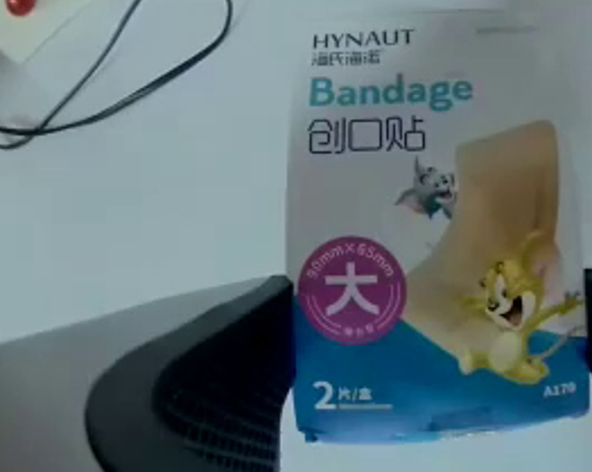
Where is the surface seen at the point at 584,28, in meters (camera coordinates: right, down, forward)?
(0.165, -0.117, 0.126)

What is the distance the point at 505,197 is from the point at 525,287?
0.027 meters

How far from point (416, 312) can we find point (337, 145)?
5.3 centimetres

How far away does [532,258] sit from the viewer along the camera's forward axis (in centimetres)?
8.3

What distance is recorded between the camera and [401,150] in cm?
9.2

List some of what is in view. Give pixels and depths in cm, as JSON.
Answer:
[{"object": "bandage packet", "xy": [425, 215], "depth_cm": 9.3}]

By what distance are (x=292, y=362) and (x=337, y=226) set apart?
43 millimetres

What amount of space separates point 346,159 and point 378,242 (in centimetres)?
2.6

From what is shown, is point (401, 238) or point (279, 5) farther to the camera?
point (279, 5)

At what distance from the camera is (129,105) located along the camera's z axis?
234 mm

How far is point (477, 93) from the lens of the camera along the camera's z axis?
0.266ft

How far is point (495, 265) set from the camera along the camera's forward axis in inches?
3.44

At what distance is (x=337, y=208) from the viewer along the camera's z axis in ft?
0.332

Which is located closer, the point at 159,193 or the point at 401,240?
the point at 401,240

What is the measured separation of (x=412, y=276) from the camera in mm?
96

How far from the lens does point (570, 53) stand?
12.9cm

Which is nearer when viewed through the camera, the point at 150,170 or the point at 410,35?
the point at 410,35

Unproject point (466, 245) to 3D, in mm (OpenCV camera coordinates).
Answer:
(46, 5, 90)
